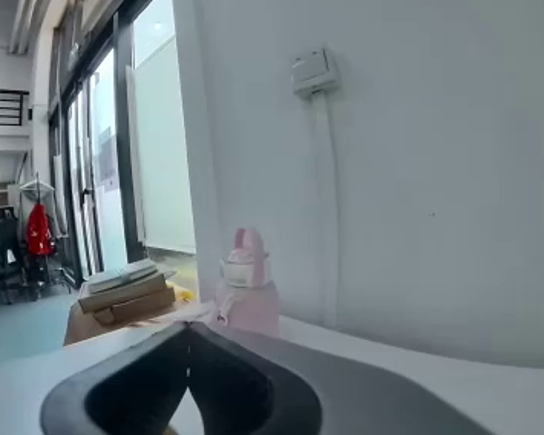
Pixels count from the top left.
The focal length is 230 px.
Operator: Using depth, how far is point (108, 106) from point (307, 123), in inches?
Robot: Around 66.6in, point to point.
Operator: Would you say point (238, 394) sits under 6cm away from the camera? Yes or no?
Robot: No
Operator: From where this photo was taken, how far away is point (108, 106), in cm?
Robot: I'd estimate 135.0cm.
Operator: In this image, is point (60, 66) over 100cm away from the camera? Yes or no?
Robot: Yes
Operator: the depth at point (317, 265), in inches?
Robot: It's about 19.5in away.
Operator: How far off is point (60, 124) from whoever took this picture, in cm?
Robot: Roughly 184.0cm from the viewpoint.
